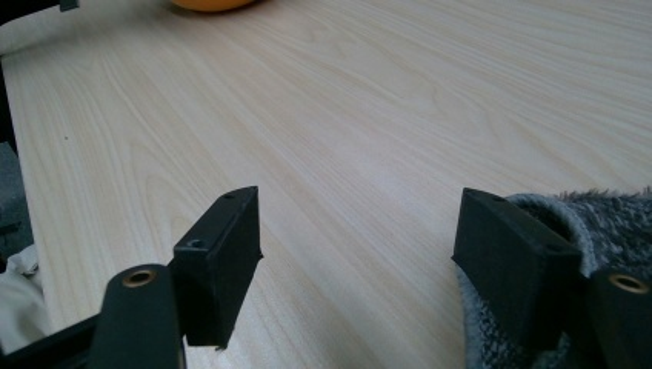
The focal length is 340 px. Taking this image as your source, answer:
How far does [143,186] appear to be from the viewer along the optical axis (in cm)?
20.2

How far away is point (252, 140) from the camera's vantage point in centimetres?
21.8

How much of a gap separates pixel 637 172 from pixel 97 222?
0.288 m

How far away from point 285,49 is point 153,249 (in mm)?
198

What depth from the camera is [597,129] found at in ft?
0.615

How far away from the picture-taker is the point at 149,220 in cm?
18.5

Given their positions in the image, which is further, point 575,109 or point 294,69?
point 294,69

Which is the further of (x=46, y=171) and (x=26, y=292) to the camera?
(x=26, y=292)

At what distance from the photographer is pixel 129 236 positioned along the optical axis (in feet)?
0.590

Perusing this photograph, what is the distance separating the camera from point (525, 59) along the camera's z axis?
238mm

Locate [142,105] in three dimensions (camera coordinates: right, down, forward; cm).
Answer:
(-14.3, -6.2, 26.0)

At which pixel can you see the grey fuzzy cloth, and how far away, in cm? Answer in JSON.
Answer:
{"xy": [608, 223], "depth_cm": 11.8}

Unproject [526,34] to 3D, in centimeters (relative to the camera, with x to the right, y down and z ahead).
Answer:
(15.7, -11.7, 25.9)

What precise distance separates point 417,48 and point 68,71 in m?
0.319

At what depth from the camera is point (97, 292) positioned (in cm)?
16.0

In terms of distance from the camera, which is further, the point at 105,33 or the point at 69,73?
the point at 105,33

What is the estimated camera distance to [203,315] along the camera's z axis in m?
0.071

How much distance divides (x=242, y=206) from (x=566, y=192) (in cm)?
16.0
